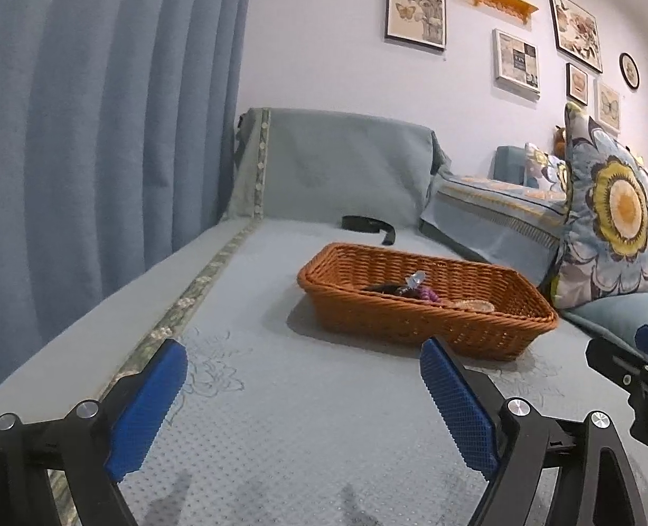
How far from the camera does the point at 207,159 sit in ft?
3.409

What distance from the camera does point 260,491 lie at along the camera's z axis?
153 millimetres

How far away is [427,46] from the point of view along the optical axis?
1.228m

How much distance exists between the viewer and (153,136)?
2.068 feet

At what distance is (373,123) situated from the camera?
1.204 meters

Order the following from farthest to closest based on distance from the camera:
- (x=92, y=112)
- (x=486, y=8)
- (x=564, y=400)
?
(x=486, y=8), (x=92, y=112), (x=564, y=400)

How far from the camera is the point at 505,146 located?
1.333 metres

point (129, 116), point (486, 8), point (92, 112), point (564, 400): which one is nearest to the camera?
point (564, 400)

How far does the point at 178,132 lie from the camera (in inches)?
28.90

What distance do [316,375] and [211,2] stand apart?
988 mm

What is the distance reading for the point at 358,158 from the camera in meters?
1.202

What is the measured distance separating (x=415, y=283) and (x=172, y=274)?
0.380 meters

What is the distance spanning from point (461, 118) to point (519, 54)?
0.581 metres

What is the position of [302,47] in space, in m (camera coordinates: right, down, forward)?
(-0.081, -0.955, 1.213)

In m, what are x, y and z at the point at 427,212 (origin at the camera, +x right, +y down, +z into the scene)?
(0.393, -0.189, 1.178)

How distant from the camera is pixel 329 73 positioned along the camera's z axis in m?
1.255

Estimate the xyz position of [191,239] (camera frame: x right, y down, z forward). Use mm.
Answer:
(-379, -67, 876)

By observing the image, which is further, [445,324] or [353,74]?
[353,74]

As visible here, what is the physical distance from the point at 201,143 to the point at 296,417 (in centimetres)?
82.8

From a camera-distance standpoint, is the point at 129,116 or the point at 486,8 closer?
the point at 129,116

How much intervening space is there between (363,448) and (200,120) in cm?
87.8

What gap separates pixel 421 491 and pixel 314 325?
23.2cm

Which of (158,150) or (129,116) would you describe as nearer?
(129,116)
